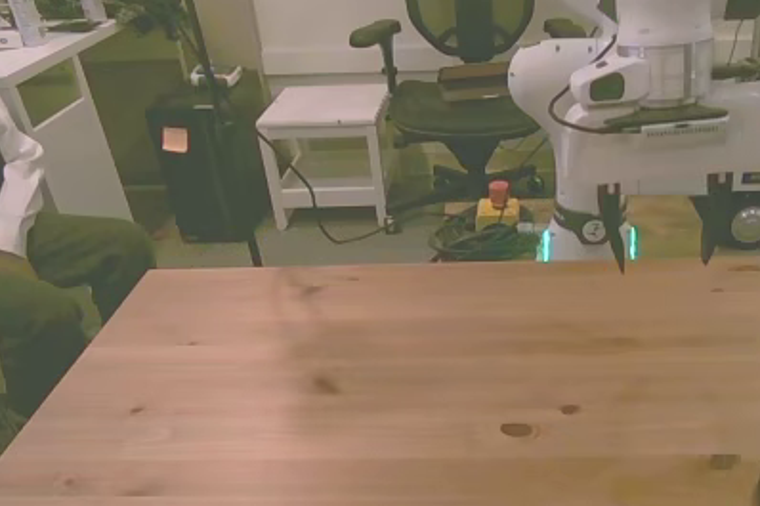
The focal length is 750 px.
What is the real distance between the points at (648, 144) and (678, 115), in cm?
3.9
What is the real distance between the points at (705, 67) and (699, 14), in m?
0.04
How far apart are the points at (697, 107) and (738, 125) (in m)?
0.04
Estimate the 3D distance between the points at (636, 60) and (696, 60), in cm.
5.1
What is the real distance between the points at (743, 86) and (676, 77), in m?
0.08
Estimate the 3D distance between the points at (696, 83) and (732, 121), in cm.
6.4
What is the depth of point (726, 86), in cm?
69.7
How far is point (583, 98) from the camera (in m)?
0.68
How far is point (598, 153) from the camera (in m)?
0.71
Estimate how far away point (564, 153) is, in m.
0.71
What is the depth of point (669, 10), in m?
0.63
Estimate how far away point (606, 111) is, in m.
0.69
